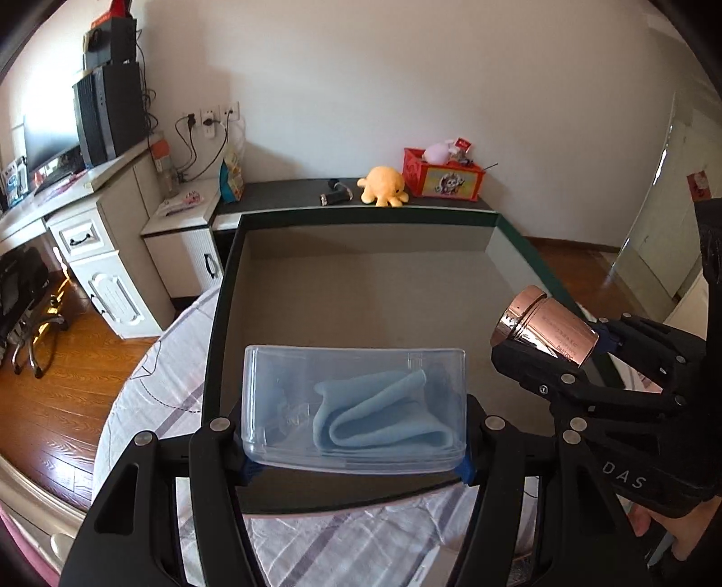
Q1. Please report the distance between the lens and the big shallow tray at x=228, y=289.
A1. roughly 187 millimetres

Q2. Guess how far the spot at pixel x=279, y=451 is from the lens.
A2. roughly 73 millimetres

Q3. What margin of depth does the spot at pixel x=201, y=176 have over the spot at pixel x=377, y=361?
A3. roughly 944 millimetres

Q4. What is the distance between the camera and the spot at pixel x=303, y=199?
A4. roughly 1022 millimetres

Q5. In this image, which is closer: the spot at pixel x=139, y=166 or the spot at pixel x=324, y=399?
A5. the spot at pixel x=324, y=399

